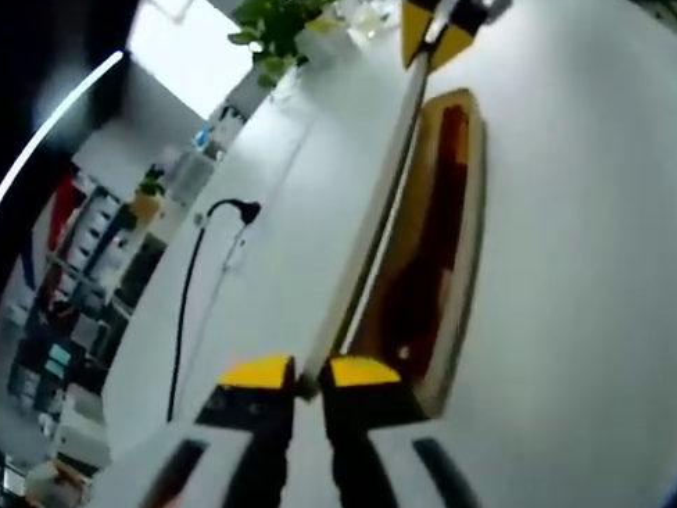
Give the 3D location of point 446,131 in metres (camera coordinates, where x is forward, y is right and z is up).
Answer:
(0.206, 0.088, 0.095)

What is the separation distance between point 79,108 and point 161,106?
1433 millimetres

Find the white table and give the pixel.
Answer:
(606, 258)

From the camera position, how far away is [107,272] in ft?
7.39

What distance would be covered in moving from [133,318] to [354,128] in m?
0.77

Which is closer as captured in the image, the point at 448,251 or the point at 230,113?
the point at 448,251

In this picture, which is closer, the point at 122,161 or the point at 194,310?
the point at 194,310

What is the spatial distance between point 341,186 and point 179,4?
137.43 inches

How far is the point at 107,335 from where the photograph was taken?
2637 mm

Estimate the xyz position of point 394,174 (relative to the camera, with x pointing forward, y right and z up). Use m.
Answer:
(0.130, 0.027, 0.037)

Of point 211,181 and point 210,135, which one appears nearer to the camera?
point 211,181

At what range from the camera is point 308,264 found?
25.9cm

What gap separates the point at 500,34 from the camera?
9.36 inches

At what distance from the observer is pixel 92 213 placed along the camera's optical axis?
10.692ft

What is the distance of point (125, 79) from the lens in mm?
2995

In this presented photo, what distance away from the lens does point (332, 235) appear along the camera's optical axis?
0.26 meters

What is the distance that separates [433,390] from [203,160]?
8.747 feet

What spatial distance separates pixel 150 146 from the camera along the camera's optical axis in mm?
4024
